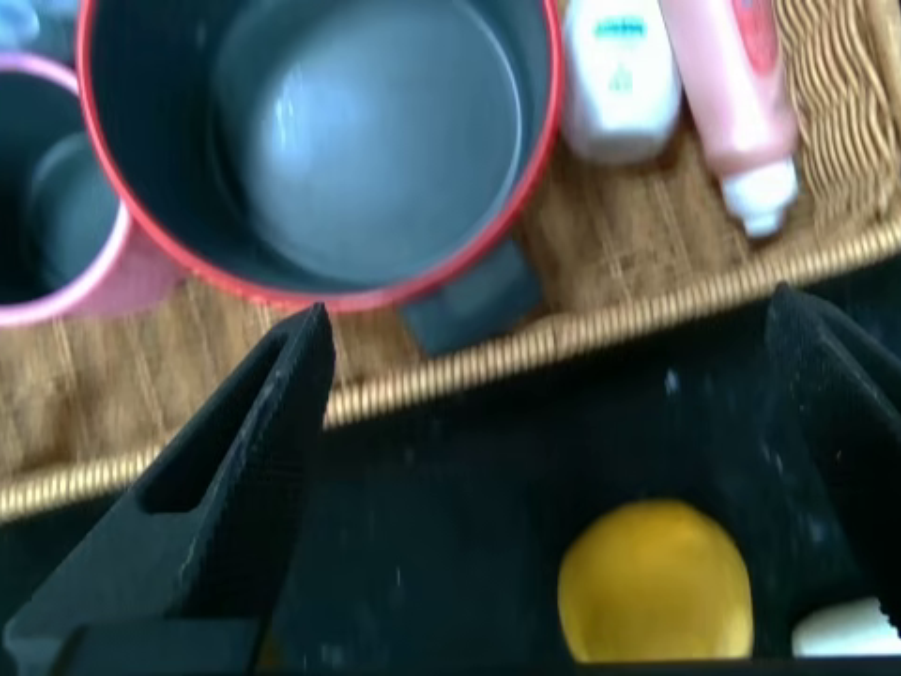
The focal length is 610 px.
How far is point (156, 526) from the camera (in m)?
0.073
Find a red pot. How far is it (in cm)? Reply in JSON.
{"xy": [318, 130], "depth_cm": 22.9}
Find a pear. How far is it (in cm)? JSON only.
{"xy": [656, 577], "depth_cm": 21.0}
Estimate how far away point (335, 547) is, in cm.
25.9
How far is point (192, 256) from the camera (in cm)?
18.2
